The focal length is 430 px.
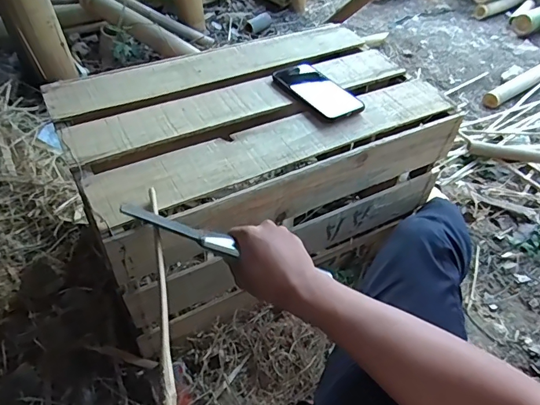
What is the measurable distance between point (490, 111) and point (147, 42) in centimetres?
112.1

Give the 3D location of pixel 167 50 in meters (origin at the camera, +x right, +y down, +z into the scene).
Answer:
(-0.326, -0.486, 1.360)

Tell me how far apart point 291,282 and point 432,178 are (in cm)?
45.0

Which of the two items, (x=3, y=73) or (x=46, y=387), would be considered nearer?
(x=46, y=387)

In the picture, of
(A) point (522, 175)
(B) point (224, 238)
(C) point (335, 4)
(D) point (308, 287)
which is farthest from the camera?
(C) point (335, 4)

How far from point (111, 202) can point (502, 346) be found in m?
0.750

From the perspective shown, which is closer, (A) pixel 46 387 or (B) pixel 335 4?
(A) pixel 46 387

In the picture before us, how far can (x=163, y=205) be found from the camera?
52.8cm

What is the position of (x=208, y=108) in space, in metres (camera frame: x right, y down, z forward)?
(-0.097, -0.147, 0.666)

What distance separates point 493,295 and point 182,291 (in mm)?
651

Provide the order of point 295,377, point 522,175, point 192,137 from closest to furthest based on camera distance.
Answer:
point 192,137, point 295,377, point 522,175

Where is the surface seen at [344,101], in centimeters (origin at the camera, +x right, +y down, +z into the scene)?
(11.7, -16.0, 67.5)

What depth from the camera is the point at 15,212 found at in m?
0.948

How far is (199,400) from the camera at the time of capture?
67.8cm

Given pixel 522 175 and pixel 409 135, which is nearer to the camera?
pixel 409 135

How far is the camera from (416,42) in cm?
171.0

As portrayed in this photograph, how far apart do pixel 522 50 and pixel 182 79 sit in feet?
4.976

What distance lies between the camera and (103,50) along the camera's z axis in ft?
4.827

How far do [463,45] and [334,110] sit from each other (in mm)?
1347

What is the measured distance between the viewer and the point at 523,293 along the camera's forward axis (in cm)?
90.2

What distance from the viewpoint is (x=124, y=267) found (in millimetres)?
544

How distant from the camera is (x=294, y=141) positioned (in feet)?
2.049

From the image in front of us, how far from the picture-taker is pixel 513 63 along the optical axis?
5.260 feet
